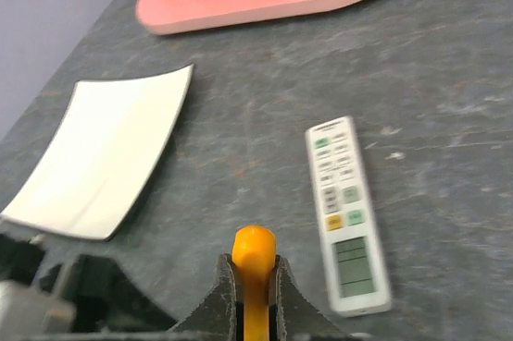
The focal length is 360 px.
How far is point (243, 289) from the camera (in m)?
0.132
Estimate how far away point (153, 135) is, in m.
0.380
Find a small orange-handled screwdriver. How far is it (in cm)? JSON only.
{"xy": [253, 251], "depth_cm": 12.3}
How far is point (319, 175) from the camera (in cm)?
26.5
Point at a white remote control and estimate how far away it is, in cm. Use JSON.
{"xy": [358, 286], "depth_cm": 22.0}
